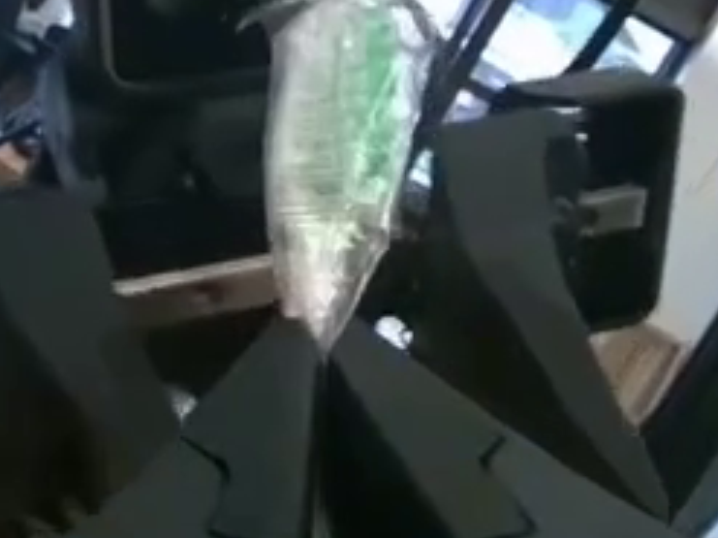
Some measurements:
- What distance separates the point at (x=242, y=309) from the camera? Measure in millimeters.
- Looks like 177 mm.
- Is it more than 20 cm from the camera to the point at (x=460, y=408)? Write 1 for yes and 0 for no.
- 0
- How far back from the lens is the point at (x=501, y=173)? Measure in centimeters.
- 16.6 cm.
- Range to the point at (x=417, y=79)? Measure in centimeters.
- Close to 10.0 cm.
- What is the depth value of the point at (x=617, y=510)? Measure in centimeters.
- Somewhere near 6.8 cm.
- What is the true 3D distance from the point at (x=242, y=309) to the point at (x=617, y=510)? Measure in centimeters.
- 11.6 cm or so.
